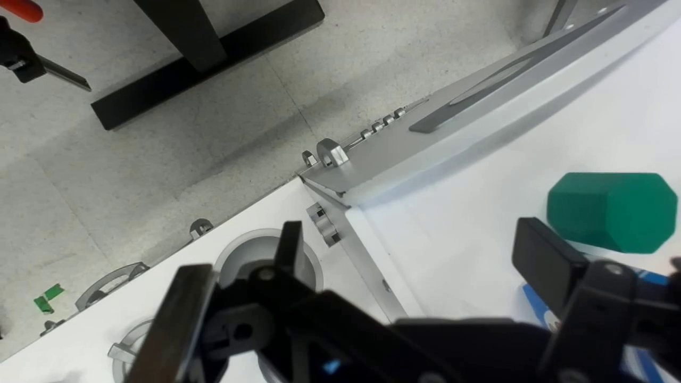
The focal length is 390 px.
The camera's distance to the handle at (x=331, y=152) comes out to 37.1 centimetres.
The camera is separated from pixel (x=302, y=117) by 104.7 centimetres.
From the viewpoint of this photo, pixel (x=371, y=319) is 8.8 centimetres away.
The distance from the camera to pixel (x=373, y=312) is 60.8 centimetres.
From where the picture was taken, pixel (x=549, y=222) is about 22.5 centimetres away.
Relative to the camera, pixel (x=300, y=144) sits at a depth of 105.0 centimetres.
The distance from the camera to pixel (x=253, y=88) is 102.7 centimetres.
